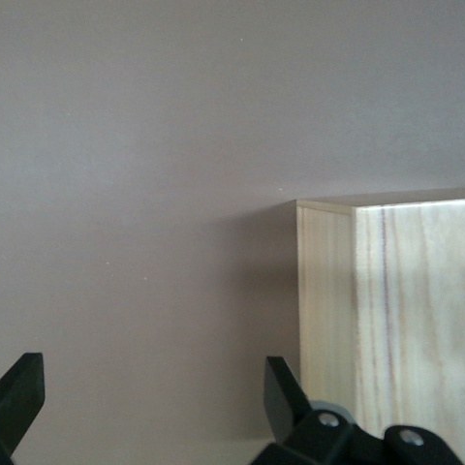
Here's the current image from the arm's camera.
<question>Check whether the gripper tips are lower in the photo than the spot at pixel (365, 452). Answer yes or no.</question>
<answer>no</answer>
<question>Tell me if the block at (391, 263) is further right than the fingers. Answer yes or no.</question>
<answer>yes</answer>
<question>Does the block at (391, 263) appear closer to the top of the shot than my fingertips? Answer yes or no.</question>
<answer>yes</answer>
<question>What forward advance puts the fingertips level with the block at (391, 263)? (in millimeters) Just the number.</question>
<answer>230</answer>
